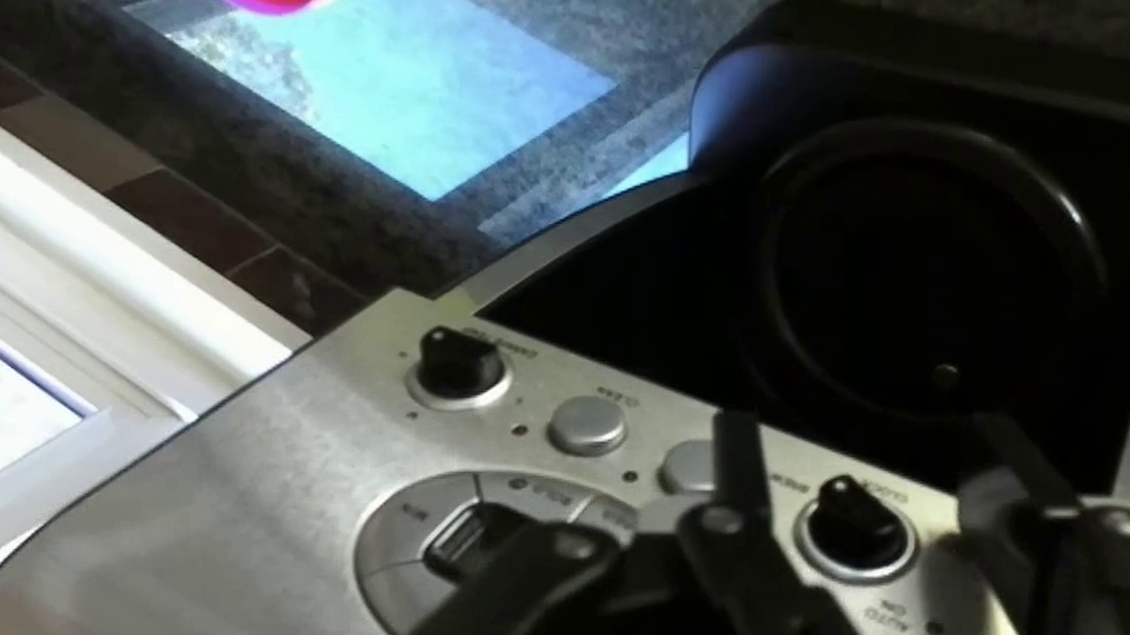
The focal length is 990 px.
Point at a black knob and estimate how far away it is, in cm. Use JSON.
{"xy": [463, 368], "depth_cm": 19.6}
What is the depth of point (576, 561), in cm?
11.6
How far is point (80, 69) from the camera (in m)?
0.64
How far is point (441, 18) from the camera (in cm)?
47.1
